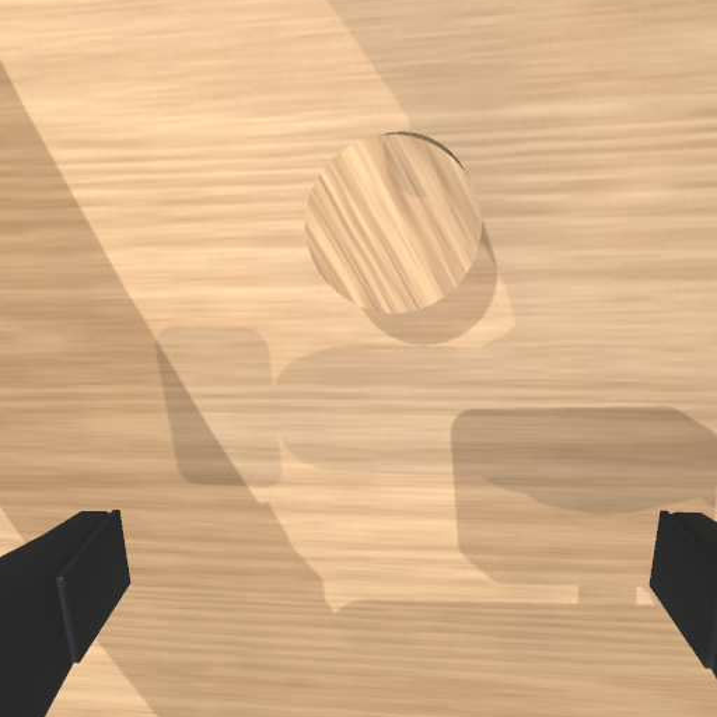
**Question:** The spot at (x=238, y=177) to the cylinder at (x=394, y=223), how far in cm?
**Answer:** 5.2

**Question:** What is the depth value of the spot at (x=465, y=552) in cm?
**Answer:** 18.5

**Question:** Give me the depth of the cylinder at (x=394, y=223). [cm]
**Answer:** 11.7

